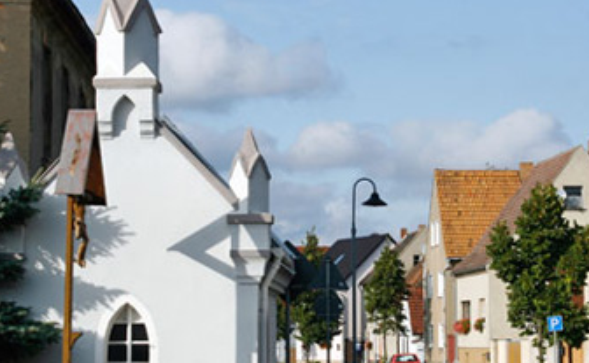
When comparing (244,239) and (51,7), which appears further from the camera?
(51,7)

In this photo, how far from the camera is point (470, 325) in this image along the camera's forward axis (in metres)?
69.2

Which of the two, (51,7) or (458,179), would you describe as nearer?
(51,7)

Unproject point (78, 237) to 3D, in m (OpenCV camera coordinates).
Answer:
(-2.71, 0.70, 17.31)

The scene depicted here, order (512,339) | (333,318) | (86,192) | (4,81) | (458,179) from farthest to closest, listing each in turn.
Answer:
(458,179) > (512,339) > (333,318) > (4,81) > (86,192)

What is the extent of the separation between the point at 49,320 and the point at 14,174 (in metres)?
1.94

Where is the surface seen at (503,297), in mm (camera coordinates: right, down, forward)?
(9872, 5453, 64728)

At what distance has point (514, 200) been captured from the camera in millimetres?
68997

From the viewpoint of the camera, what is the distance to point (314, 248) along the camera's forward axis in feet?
247

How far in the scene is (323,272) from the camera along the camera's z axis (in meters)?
27.1

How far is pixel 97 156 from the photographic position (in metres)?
16.6

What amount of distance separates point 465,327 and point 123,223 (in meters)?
52.4

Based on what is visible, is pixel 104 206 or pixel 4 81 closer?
pixel 104 206

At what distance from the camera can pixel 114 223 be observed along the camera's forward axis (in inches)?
710

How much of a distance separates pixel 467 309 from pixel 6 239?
54908 millimetres

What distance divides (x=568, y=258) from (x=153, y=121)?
92.0 ft

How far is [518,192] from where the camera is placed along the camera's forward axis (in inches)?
2790

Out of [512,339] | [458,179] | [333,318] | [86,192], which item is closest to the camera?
[86,192]

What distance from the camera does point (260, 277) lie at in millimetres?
17817

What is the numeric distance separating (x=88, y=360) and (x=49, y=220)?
1.89 m

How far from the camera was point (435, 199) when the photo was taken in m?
75.5

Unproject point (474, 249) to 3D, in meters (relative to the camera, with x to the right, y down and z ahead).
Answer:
(9.28, 3.53, 71.01)

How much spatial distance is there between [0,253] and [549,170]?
52449 mm
